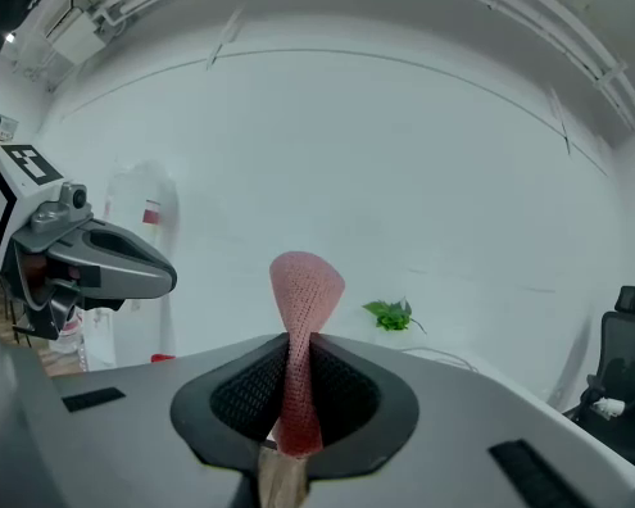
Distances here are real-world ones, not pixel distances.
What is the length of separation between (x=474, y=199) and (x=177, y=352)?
1.589 metres

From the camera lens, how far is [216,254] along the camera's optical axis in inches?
30.87

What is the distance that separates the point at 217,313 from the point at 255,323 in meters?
0.186

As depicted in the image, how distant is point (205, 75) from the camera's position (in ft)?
2.503

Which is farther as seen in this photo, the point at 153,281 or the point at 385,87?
the point at 385,87

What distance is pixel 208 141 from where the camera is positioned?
0.773 m

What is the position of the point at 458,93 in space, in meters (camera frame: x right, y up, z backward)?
(0.752, 0.819, -0.686)

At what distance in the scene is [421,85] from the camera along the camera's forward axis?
702 millimetres

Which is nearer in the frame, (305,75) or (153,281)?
(153,281)

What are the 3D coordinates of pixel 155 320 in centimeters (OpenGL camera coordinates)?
(-83.3, -36.1, -80.6)

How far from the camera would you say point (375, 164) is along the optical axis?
0.738 meters

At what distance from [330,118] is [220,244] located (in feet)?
2.436

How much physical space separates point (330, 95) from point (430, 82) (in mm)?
542

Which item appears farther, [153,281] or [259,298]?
[259,298]

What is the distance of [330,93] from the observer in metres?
0.734

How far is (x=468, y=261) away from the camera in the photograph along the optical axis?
0.716 metres

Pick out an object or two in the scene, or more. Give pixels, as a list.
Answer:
- cloth (298, 343)

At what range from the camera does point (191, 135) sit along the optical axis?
777mm
